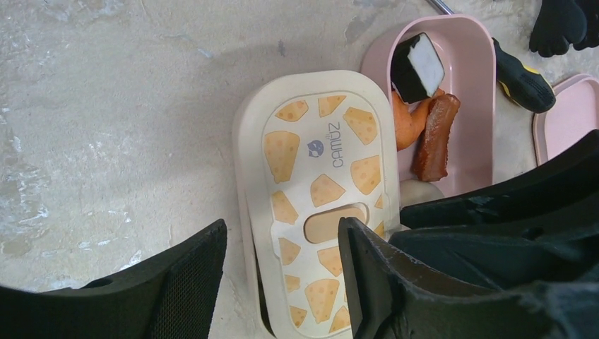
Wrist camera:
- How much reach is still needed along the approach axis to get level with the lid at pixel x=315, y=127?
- 5.9 cm
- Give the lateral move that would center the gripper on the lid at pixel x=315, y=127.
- 1.5 cm right
